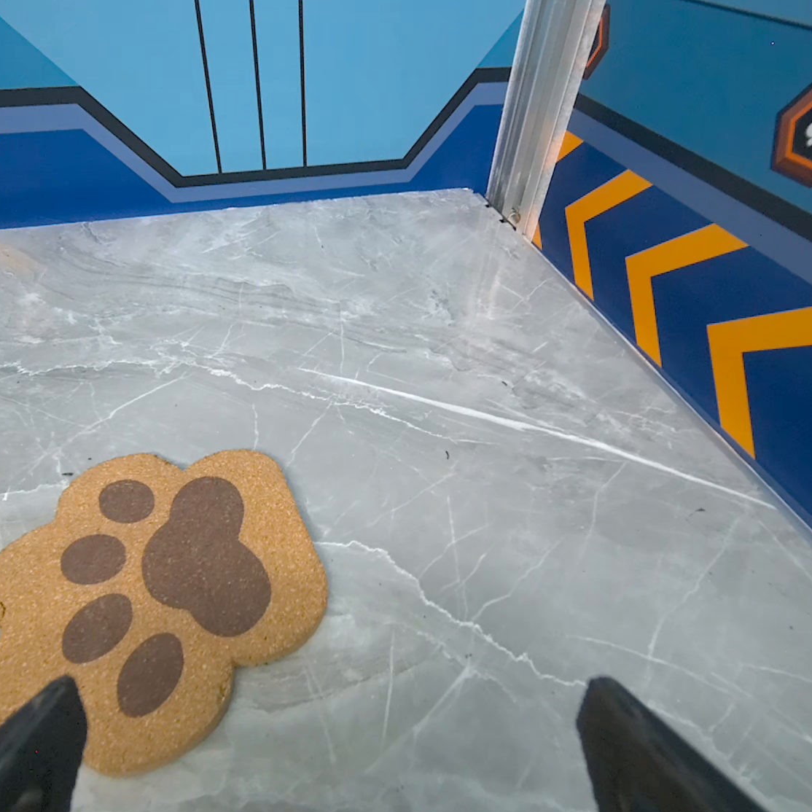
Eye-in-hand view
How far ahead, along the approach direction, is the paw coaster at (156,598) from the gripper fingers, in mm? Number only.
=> 73
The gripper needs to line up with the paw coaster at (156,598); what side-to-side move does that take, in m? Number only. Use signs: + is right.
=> -0.069
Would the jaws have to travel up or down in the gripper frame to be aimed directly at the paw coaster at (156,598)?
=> down
